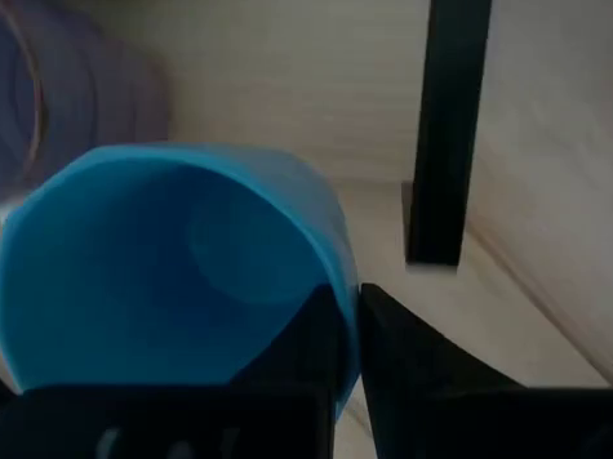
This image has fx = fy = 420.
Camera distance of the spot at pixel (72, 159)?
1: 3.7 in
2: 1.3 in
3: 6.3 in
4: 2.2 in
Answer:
3
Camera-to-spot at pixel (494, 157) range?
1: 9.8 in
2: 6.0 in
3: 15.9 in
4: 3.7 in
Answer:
1
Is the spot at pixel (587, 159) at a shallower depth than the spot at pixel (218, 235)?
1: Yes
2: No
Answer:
2
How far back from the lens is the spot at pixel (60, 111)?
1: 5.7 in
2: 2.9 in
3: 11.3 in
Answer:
1
